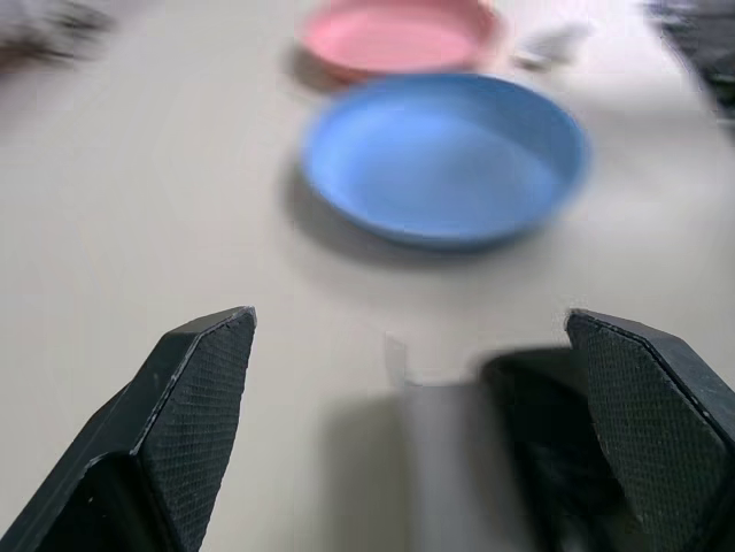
Q1. Would you say the surface at <350, 176> is behind the surface at <531, 106>, depth-wise, from the camera's view?
A1. no

Q2. Would you say the surface at <376, 25> is behind the surface at <278, 237>, depth-wise, from the camera's view?
A2. yes

Q3. Would you say the surface at <293, 63> is behind the surface at <682, 377>, depth-wise, from the camera's view?
A3. yes

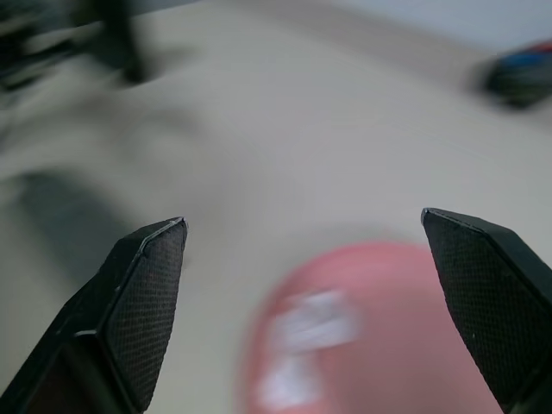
Q4. Would you say the surface at <157, 329> is behind the surface at <263, 323>, depth-wise, from the camera's view?
A4. no

Q5. Would you say the surface at <513, 387> is behind the surface at <325, 347>, depth-wise, from the camera's view?
A5. no

Q6. Would you say the surface at <289, 316> is behind the surface at <144, 398>, depth-wise, from the camera's view?
A6. yes

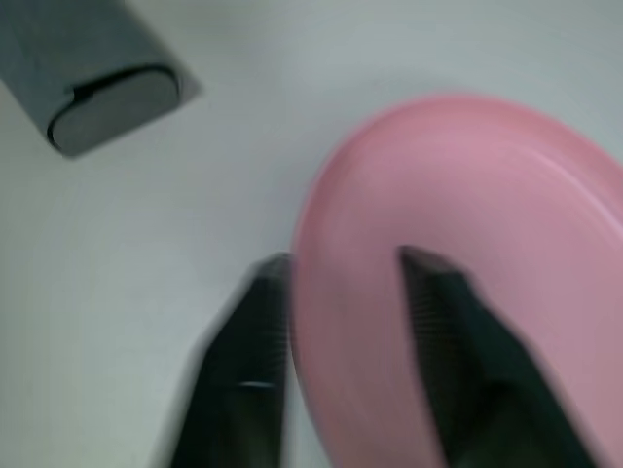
Q7. Would you say the surface at <583, 196> is behind the surface at <562, 409>, depth-wise, from the camera's view?
A7. yes

Q8. Would you say the surface at <565, 176> is behind the surface at <98, 339>, depth-wise, from the camera's view?
A8. yes

Q9. Would you say the surface at <471, 125> is behind the surface at <63, 149>, depth-wise, from the camera's view?
A9. yes

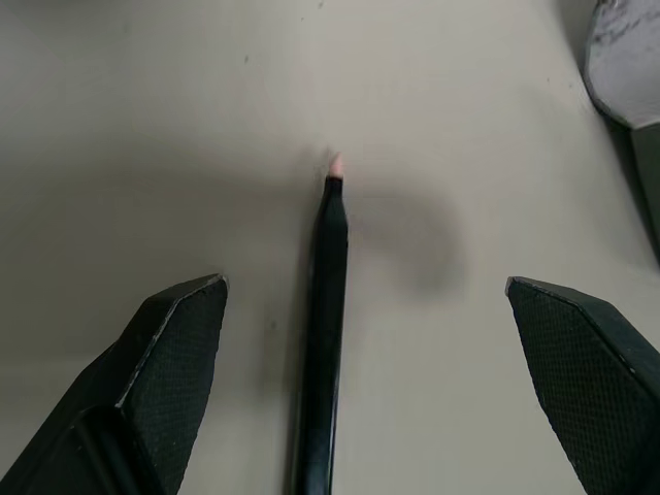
Q10. Would you say the surface at <372, 138> is behind the surface at <578, 417>, depth-wise, from the camera's view?
A10. yes

